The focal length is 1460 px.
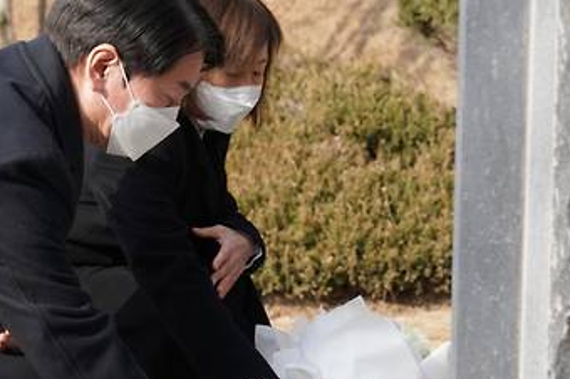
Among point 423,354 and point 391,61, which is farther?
point 391,61

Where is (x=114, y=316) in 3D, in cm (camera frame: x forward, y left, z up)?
(330, 39, -29)

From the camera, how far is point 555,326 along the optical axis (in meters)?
1.74

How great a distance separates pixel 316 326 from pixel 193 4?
121 centimetres

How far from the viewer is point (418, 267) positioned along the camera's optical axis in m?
5.76

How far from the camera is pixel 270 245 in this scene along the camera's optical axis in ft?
18.8

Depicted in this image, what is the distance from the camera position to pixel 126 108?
2.63 m

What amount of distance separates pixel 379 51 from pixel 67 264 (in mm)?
10765

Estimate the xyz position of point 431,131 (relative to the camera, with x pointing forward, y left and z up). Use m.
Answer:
(6.49, -0.65, 0.26)

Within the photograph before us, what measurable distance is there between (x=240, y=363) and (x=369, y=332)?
486 millimetres

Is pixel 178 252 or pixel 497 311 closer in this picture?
pixel 497 311

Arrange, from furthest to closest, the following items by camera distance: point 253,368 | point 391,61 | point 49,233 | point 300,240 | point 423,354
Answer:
point 391,61, point 300,240, point 423,354, point 253,368, point 49,233

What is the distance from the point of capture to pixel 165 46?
2.55 m

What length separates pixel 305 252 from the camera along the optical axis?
568cm

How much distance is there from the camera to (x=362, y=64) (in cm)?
737

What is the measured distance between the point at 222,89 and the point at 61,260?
1037mm

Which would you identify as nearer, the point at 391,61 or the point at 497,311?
the point at 497,311

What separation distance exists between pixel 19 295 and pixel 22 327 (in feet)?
0.19

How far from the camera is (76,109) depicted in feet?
8.59

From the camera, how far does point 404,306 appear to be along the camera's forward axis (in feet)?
19.2

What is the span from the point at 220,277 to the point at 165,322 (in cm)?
35

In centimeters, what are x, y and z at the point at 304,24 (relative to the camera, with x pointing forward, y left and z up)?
(1373, -18, 155)

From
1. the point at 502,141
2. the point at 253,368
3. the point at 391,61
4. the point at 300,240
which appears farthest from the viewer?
the point at 391,61
